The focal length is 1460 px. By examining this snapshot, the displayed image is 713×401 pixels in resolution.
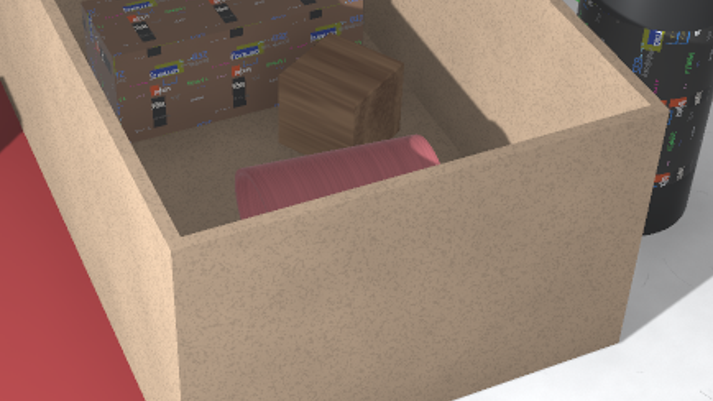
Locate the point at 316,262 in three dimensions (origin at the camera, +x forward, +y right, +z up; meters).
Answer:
(0.679, -0.019, -0.029)

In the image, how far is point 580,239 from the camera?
2.481 feet

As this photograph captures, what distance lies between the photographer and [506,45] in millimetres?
849

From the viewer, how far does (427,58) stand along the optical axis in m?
0.959

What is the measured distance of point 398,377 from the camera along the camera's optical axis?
2.504 ft

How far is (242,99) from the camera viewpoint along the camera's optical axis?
960mm

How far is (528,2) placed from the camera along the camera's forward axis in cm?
81.2

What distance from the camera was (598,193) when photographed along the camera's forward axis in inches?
29.06

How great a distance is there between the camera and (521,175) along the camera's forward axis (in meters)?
0.703

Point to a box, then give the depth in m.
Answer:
[214,40], 0.922 m

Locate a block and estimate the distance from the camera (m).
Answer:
[339, 97], 0.897 m

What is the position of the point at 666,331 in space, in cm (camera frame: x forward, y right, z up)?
(84.4, 17.9, -7.6)
